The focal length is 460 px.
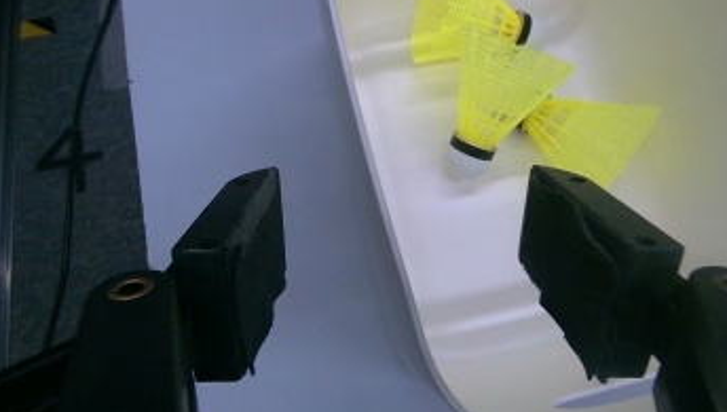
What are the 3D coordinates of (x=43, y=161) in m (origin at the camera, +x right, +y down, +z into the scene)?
(-0.674, -0.093, 0.977)

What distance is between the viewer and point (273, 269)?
9.7 cm

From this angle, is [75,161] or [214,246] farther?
[75,161]

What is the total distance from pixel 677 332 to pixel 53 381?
0.095 metres

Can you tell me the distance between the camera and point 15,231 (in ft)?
3.054

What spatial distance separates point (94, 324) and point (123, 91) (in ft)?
3.667

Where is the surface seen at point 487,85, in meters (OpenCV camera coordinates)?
(0.063, -0.061, 0.233)

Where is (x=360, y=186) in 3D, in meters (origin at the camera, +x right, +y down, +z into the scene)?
(-0.002, -0.011, 0.282)

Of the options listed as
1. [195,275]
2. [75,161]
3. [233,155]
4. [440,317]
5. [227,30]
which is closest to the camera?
[195,275]

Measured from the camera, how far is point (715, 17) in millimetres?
210

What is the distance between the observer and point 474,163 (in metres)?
0.255

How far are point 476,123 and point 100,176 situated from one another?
0.945 meters

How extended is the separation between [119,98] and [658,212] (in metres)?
1.071

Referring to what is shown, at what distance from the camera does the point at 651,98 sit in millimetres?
256

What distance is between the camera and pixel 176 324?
6.6 cm

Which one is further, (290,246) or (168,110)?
(168,110)

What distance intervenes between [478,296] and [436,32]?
0.518 feet

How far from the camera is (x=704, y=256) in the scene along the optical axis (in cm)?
23.6

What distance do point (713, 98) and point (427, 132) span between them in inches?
5.77

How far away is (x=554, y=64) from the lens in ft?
0.768

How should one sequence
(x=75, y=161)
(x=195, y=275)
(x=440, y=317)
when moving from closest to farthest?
(x=195, y=275) < (x=440, y=317) < (x=75, y=161)

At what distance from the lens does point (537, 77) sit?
0.234 m

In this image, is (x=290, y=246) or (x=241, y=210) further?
(x=290, y=246)
